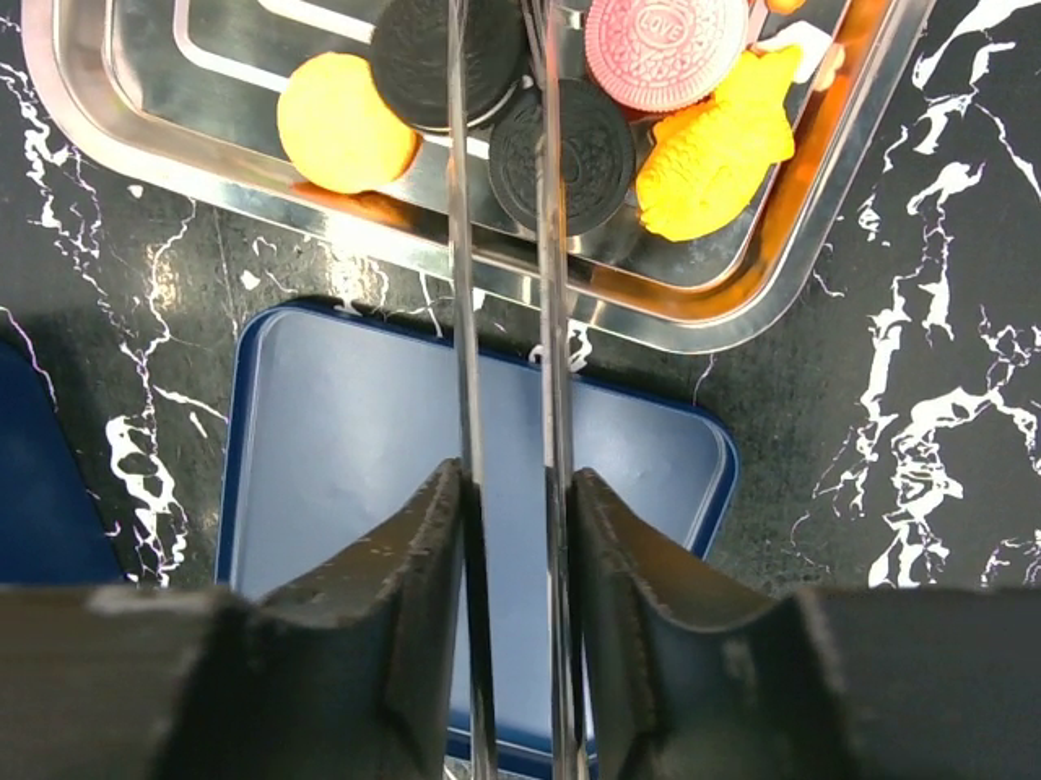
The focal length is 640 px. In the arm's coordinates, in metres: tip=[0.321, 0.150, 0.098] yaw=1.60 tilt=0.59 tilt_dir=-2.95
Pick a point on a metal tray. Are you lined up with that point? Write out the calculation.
Metal tray: at (165, 88)
Spot straight below the gripper: (543, 397)
Error right in the image ≈ -0.127 m
Error up in the image ≈ 0.101 m
Image right, in the arm's axes = (cos(yaw), sin(yaw)) = (cos(1.60), sin(1.60)) = (-0.029, 1.000)
Image up, in the arm's axes = (-sin(yaw), cos(yaw)) = (-1.000, -0.029)
Move = error right * image right + error up * image up = -0.127 * (-0.029, 1.000) + 0.101 * (-1.000, -0.029) = (-0.097, -0.130) m
Target = tip + move = (0.321, 0.150) + (-0.097, -0.130) = (0.224, 0.020) m
Length of the move = sqrt((-0.097)^2 + (-0.130)^2) = 0.162 m
Lined up (within 0.02 m)? 0.162 >= 0.02, so no
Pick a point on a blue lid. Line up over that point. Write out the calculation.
Blue lid: at (345, 410)
Spot straight below the gripper: (543, 397)
Error right in the image ≈ -0.078 m
Error up in the image ≈ -0.013 m
Image right, in the arm's axes = (cos(yaw), sin(yaw)) = (cos(1.60), sin(1.60)) = (-0.029, 1.000)
Image up, in the arm's axes = (-sin(yaw), cos(yaw)) = (-1.000, -0.029)
Move = error right * image right + error up * image up = -0.078 * (-0.029, 1.000) + (-0.013) * (-1.000, -0.029) = (0.015, -0.078) m
Target = tip + move = (0.321, 0.150) + (0.015, -0.078) = (0.336, 0.072) m
Length of the move = sqrt(0.015^2 + (-0.078)^2) = 0.079 m
Lined up before moving (within 0.02 m)? 0.079 >= 0.02, so no
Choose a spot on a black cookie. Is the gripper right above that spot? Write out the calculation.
Black cookie: at (597, 153)
Spot straight below the gripper: (543, 397)
Error right in the image ≈ 0.016 m
Error up in the image ≈ 0.077 m
Image right, in the arm's axes = (cos(yaw), sin(yaw)) = (cos(1.60), sin(1.60)) = (-0.029, 1.000)
Image up, in the arm's axes = (-sin(yaw), cos(yaw)) = (-1.000, -0.029)
Move = error right * image right + error up * image up = 0.016 * (-0.029, 1.000) + 0.077 * (-1.000, -0.029) = (-0.077, 0.014) m
Target = tip + move = (0.321, 0.150) + (-0.077, 0.014) = (0.244, 0.164) m
Length of the move = sqrt((-0.077)^2 + 0.014^2) = 0.078 m
Lined up (within 0.02 m)? 0.078 >= 0.02, so no
